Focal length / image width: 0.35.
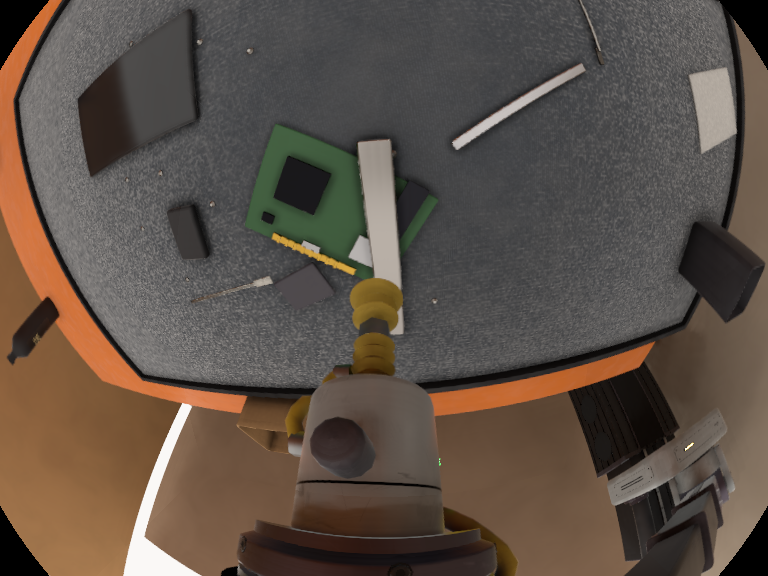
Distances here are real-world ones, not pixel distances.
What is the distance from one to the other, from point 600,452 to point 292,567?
107.8 centimetres

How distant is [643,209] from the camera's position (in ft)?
0.659

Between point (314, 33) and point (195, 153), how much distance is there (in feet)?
0.528

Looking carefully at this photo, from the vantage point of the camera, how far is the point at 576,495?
2.887ft

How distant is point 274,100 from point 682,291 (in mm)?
665

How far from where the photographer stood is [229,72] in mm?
153

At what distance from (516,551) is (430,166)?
167.3 centimetres

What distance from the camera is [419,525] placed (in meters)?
0.040

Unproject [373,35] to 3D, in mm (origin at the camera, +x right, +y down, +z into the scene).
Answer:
(-8, -198, 142)

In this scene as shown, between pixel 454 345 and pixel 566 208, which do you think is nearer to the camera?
pixel 566 208

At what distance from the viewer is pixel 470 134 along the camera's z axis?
0.184 m

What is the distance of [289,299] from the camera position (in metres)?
0.295

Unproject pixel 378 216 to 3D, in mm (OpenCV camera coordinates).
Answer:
(-5, -62, 225)

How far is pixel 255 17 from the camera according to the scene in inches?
4.81

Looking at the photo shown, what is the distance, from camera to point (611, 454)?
0.512 meters

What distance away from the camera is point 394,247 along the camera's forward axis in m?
0.244

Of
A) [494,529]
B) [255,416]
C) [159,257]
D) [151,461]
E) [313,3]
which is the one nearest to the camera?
[313,3]

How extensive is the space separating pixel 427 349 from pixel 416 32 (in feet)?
1.140

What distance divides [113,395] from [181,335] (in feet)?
5.674

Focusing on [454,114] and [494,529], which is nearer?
[454,114]

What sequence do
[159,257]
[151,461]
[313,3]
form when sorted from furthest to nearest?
[151,461] > [159,257] > [313,3]

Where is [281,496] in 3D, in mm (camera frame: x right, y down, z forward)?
(-643, 1308, 1222)
